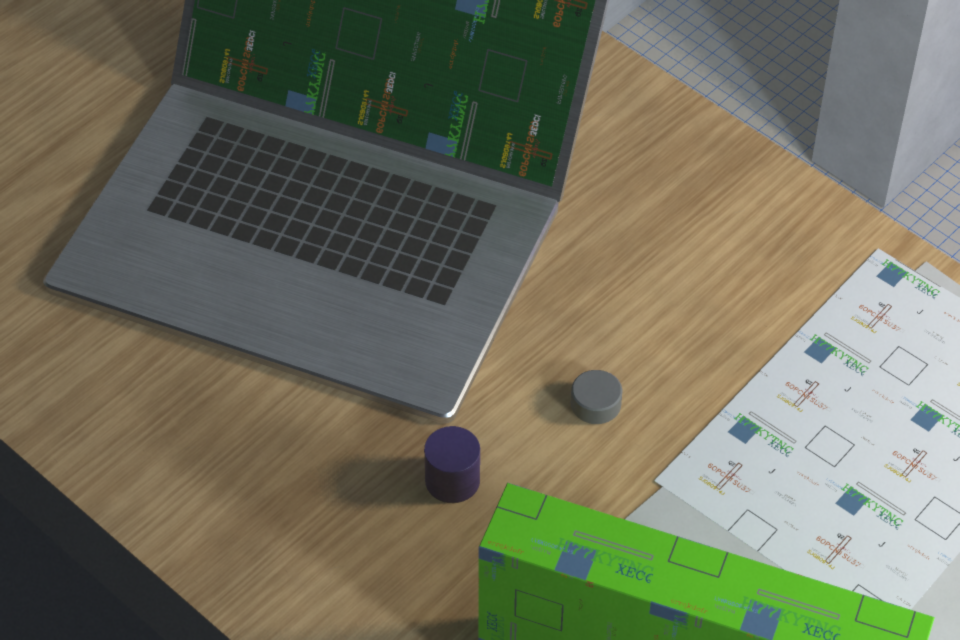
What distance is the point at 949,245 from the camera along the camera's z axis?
8.948 ft

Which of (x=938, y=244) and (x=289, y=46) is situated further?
(x=938, y=244)

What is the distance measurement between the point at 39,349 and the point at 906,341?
0.682 meters

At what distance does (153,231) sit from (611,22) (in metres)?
1.167

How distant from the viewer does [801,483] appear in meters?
1.752

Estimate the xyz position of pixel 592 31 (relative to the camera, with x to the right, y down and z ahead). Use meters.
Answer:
(0.090, -0.231, 1.860)

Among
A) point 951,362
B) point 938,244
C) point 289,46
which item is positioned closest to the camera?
point 951,362

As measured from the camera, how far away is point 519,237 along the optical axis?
1.884 metres

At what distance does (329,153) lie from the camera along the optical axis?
1.939m

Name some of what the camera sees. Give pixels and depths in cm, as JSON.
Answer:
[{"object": "laptop", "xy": [344, 186], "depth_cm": 191.6}, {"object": "cylinder", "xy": [452, 464], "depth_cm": 171.3}]

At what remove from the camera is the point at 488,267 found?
186.5 cm

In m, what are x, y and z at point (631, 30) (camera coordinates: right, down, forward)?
(0.191, -0.366, 2.941)

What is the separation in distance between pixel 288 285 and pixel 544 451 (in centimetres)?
25.2

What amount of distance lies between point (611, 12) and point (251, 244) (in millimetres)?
1139

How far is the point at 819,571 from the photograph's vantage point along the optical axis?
1.705 m

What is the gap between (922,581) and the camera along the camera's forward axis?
170.0 cm

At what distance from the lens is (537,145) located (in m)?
1.900

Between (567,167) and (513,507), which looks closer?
(513,507)
